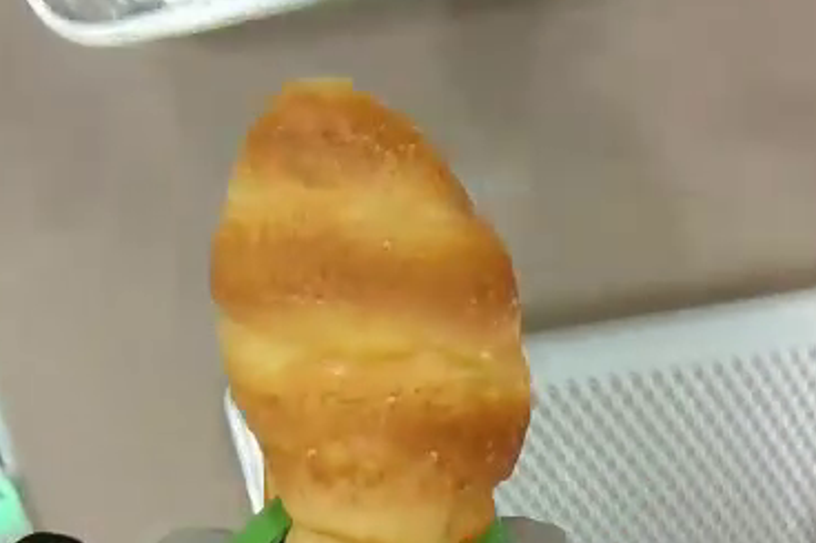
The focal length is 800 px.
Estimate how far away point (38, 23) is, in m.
0.28
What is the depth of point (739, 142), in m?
0.27
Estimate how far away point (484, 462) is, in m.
0.11
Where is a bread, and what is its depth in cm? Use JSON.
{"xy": [369, 342], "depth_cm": 10.4}
